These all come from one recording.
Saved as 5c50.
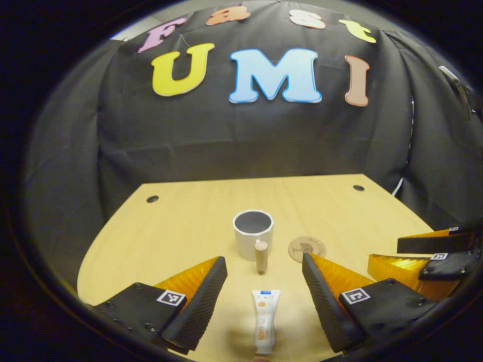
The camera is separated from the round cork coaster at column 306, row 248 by 33.7 cm.
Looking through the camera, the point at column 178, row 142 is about 67.9 cm away.
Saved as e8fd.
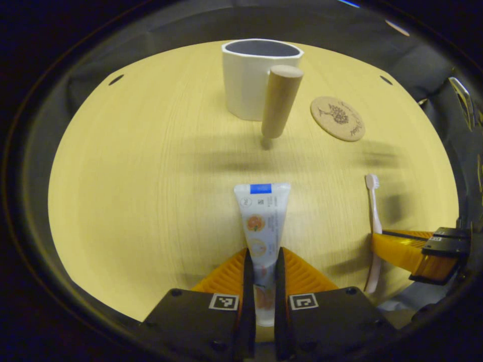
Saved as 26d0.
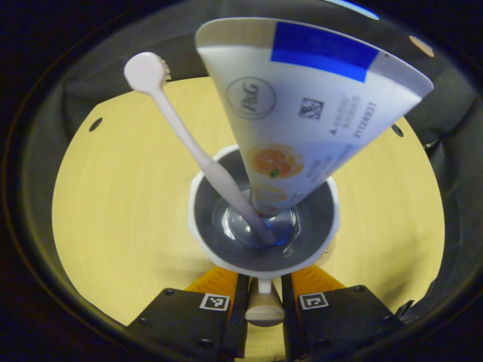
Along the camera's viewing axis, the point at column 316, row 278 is 8.3 cm out.
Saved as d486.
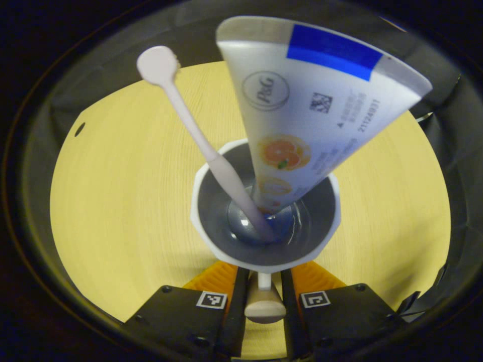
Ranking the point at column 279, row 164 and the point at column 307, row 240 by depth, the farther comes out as the point at column 307, row 240.
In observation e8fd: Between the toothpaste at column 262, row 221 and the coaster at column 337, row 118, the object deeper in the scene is the coaster.
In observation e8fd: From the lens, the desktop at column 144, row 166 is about 17.8 cm away.
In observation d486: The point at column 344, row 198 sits 19.6 cm from the camera.
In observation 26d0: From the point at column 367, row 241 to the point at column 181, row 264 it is 30.8 cm.
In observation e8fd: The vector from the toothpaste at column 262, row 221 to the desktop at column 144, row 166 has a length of 16.1 cm.
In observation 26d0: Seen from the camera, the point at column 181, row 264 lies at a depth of 19.4 cm.
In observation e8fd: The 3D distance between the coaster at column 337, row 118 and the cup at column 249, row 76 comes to 15.7 cm.
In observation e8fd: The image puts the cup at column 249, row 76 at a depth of 12.2 cm.
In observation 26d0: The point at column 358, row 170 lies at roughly 25.1 cm from the camera.
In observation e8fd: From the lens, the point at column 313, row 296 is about 5.7 cm away.
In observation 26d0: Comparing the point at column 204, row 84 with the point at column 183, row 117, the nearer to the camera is the point at column 183, row 117.
